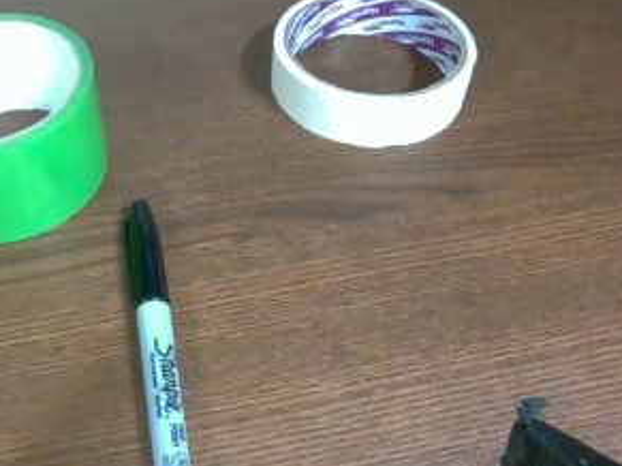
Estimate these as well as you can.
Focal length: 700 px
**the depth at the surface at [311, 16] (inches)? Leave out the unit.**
13.7

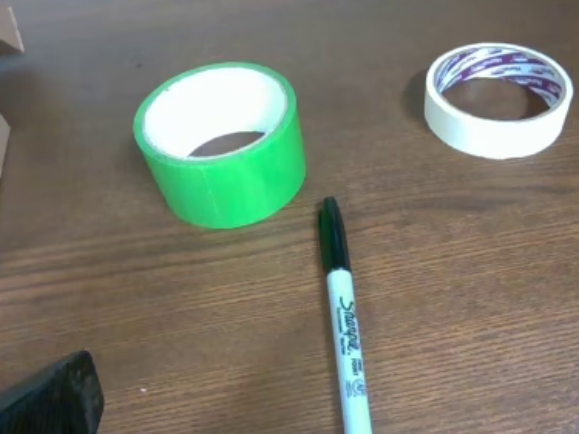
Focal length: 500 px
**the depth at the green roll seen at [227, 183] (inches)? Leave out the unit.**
10.4

